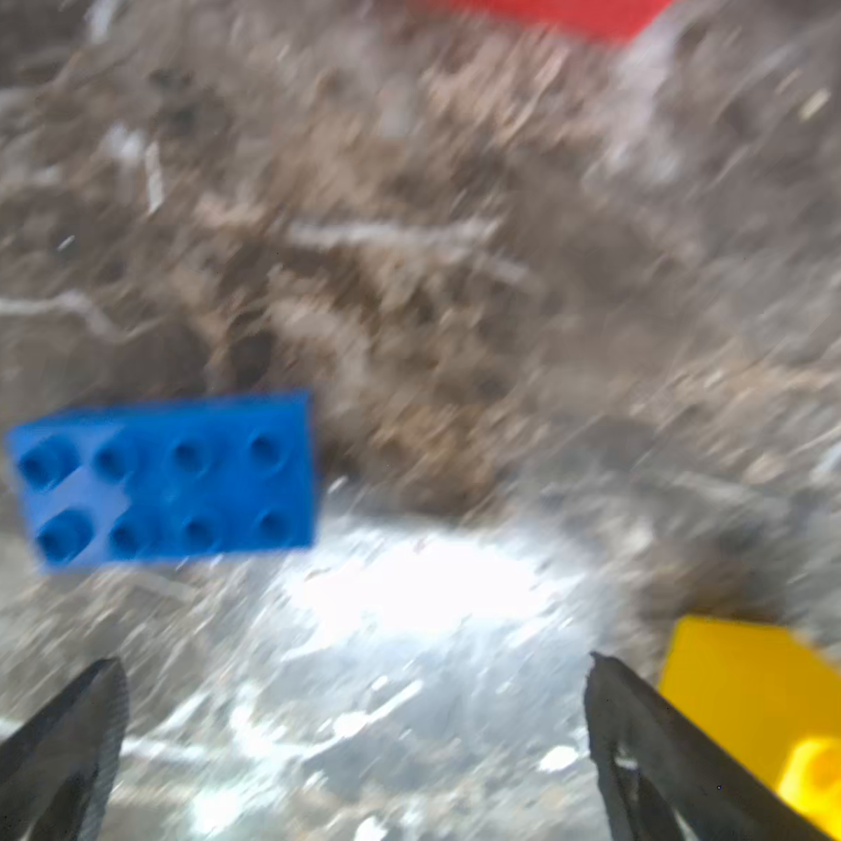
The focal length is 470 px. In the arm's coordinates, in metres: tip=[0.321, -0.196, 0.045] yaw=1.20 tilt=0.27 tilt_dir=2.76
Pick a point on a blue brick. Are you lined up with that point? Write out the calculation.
Blue brick: at (157, 480)
Going straight down, the gripper lands at: (355, 591)
Offset right in the picture ≈ -0.042 m
Offset up in the picture ≈ 0.036 m
Picture right, in the arm's axes = (cos(yaw), sin(yaw)) = (cos(1.20), sin(1.20)) = (0.362, 0.932)
Picture up, in the arm's axes = (-sin(yaw), cos(yaw)) = (-0.932, 0.362)
Move = offset right × picture right + offset up × picture up = -0.042 × (0.362, 0.932) + 0.036 × (-0.932, 0.362) = (-0.049, -0.026) m
New position = tip + move = (0.321, -0.196) + (-0.049, -0.026) = (0.272, -0.222) m
Length of the move = √((-0.049)² + (-0.026)²) = 0.055 m
Lined up (within 0.02 m)? 0.055 ≥ 0.02, so no
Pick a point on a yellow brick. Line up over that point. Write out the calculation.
Yellow brick: at (820, 740)
Going straight down, the gripper lands at: (355, 591)
Offset right in the picture ≈ 0.094 m
Offset up in the picture ≈ -0.011 m
Picture right, in the arm's axes = (cos(yaw), sin(yaw)) = (cos(1.20), sin(1.20)) = (0.362, 0.932)
Picture up, in the arm's axes = (-sin(yaw), cos(yaw)) = (-0.932, 0.362)
Move = offset right × picture right + offset up × picture up = 0.094 × (0.362, 0.932) + (-0.011) × (-0.932, 0.362) = (0.044, 0.084) m
New position = tip + move = (0.321, -0.196) + (0.044, 0.084) = (0.365, -0.112) m
Length of the move = √(0.044² + 0.084²) = 0.095 m
Already lined up (within 0.02 m)? 0.095 ≥ 0.02, so no
